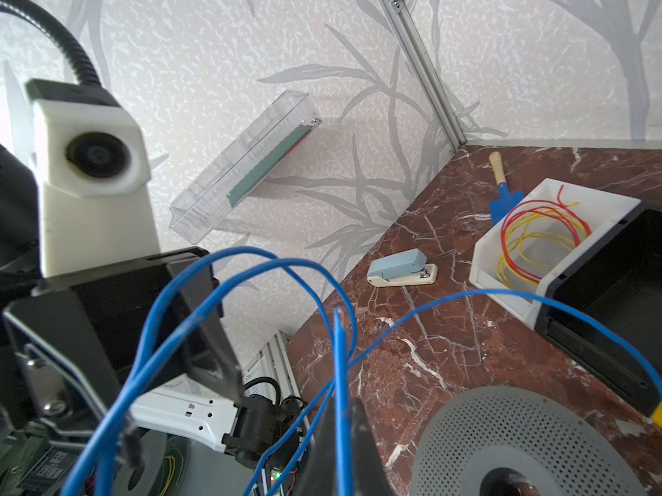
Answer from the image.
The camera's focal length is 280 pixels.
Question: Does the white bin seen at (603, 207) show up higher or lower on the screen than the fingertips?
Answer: higher

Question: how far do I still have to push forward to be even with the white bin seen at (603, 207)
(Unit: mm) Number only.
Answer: 283

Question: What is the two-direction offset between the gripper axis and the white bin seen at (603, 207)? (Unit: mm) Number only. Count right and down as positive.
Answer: (346, 30)

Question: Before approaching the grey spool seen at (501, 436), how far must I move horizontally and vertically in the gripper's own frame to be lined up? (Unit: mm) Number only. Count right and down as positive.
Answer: (169, 204)

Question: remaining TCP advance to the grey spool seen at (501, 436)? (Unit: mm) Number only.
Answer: 113

